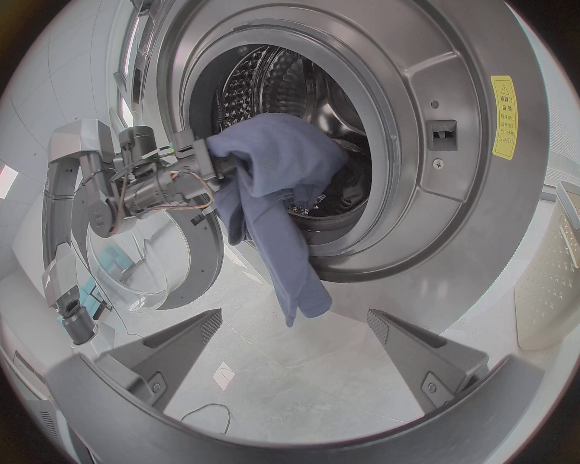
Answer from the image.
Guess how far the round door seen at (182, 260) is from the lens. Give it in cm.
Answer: 32.7 cm
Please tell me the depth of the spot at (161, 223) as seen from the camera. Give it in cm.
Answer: 27.9 cm
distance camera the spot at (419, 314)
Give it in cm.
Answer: 21.2 cm
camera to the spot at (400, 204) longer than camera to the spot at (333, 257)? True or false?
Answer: False
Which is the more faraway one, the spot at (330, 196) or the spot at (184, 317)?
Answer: The spot at (184, 317)
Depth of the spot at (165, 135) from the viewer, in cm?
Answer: 23.5 cm
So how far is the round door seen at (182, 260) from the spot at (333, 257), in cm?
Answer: 34.2 cm
